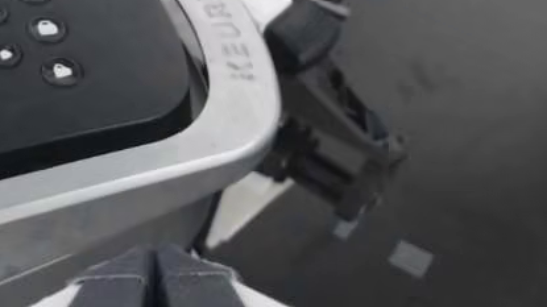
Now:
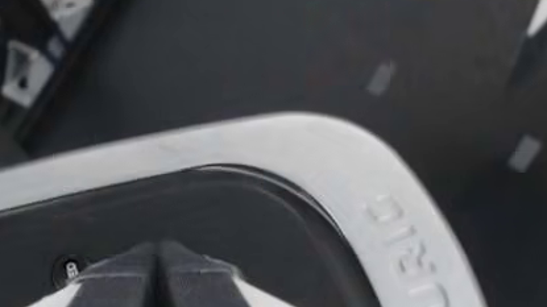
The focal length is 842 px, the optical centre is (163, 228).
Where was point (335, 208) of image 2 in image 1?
out of view
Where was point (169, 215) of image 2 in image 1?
out of view
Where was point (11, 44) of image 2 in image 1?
out of view
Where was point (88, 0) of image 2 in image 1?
out of view
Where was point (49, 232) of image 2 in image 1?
out of view
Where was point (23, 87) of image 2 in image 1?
out of view
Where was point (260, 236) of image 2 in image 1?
out of view
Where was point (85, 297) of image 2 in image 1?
on the gripper
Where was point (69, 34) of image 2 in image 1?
out of view
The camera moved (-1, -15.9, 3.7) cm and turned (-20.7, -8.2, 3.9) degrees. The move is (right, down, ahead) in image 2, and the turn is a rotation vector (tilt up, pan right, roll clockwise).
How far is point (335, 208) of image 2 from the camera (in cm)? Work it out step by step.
Same point in image 1: out of view, so can't triangulate
Estimated depth ~ 17.4 cm
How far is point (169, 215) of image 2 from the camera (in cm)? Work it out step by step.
Same point in image 1: out of view, so can't triangulate
Estimated depth ~ 17.0 cm
